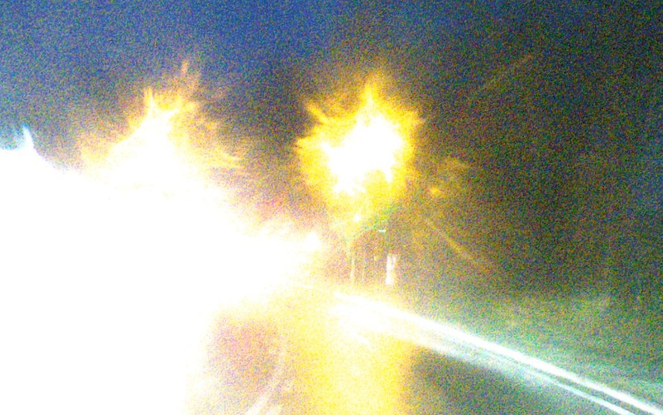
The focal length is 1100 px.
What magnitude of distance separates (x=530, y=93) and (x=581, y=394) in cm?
1222

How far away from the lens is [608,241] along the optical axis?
24.8 metres

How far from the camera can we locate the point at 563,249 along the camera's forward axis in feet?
87.5

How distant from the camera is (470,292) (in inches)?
1160

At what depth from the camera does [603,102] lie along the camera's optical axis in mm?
26752

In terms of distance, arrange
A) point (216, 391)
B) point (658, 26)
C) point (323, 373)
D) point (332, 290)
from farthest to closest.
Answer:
point (332, 290), point (658, 26), point (323, 373), point (216, 391)

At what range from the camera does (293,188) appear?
7173 centimetres

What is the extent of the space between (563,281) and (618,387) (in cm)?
1664

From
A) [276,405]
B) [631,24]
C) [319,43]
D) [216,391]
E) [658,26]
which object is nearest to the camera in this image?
[276,405]

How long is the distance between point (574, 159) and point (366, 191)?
45.4 meters

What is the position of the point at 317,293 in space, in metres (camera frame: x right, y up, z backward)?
(-0.90, -5.30, -71.50)

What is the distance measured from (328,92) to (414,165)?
55.7 feet

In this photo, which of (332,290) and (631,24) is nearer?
(631,24)

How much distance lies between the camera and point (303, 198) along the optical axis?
71686 millimetres

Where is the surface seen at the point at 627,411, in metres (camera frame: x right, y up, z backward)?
(3.38, -2.22, -12.29)

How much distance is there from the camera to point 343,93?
2630cm

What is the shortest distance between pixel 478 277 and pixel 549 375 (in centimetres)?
1297

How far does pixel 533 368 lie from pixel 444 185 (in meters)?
22.9

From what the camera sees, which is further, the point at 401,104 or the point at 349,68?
the point at 349,68

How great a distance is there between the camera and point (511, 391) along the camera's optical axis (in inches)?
554

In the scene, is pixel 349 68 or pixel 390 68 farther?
pixel 349 68

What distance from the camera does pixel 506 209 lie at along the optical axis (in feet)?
96.8

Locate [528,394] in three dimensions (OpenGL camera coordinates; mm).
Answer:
(2481, -2252, -13689)
